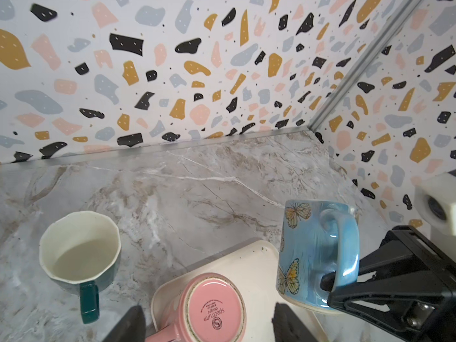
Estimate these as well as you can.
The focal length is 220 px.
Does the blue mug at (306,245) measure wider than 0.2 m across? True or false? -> false
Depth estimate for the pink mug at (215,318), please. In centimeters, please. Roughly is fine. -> 25 cm from the camera.
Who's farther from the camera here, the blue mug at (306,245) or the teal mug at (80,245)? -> Probably the teal mug.
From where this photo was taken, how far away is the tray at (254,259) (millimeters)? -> Close to 440 mm.
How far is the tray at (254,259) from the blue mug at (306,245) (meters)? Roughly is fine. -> ~0.21 m
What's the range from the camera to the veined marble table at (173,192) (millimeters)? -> 465 mm or so.
